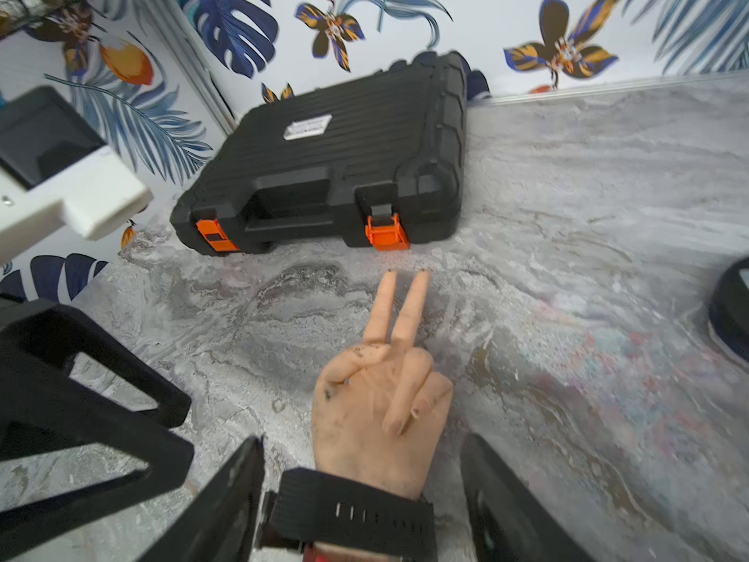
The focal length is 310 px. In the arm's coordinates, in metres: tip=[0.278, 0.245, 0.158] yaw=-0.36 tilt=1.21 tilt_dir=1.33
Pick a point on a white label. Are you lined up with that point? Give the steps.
White label: pixel (311, 127)
Going straight down, the gripper lands at: (437, 520)
Gap right in the picture ≈ -0.098 m
Gap up in the picture ≈ 0.391 m
Picture right, in the arm's axes = (cos(yaw), sin(yaw)) = (cos(-0.36), sin(-0.36)) = (0.936, -0.352)
Picture up, in the arm's axes = (-sin(yaw), cos(yaw)) = (0.352, 0.936)
Move = gap right × picture right + gap up × picture up = -0.098 × (0.936, -0.352) + 0.391 × (0.352, 0.936) = (0.046, 0.400) m
Goal = tip + move = (0.278, 0.245) + (0.046, 0.400) = (0.324, 0.645) m
Length of the move = √(0.046² + 0.400²) = 0.403 m
Lined up (within 0.02 m)? 0.403 ≥ 0.02, so no
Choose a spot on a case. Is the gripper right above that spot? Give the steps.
Case: pixel (342, 160)
Going straight down, the gripper lands at: (437, 520)
Gap right in the picture ≈ -0.049 m
Gap up in the picture ≈ 0.292 m
Picture right, in the arm's axes = (cos(yaw), sin(yaw)) = (cos(-0.36), sin(-0.36)) = (0.936, -0.352)
Picture up, in the arm's axes = (-sin(yaw), cos(yaw)) = (0.352, 0.936)
Move = gap right × picture right + gap up × picture up = -0.049 × (0.936, -0.352) + 0.292 × (0.352, 0.936) = (0.057, 0.291) m
Goal = tip + move = (0.278, 0.245) + (0.057, 0.291) = (0.335, 0.536) m
Length of the move = √(0.057² + 0.291²) = 0.297 m
Lined up (within 0.02 m)? 0.297 ≥ 0.02, so no
